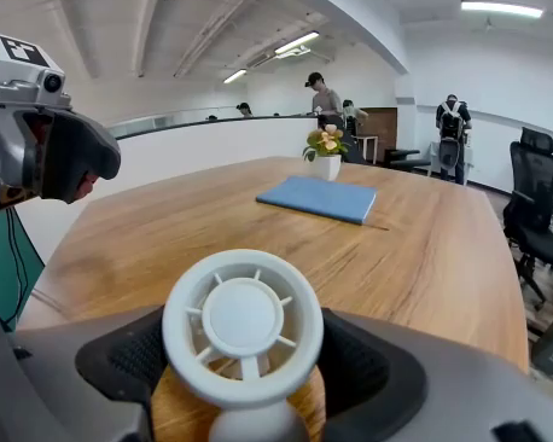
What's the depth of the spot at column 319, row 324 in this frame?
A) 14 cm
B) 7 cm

B)

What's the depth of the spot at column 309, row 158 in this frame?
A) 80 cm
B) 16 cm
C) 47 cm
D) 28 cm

C)

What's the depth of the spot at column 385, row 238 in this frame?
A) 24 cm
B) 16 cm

A)

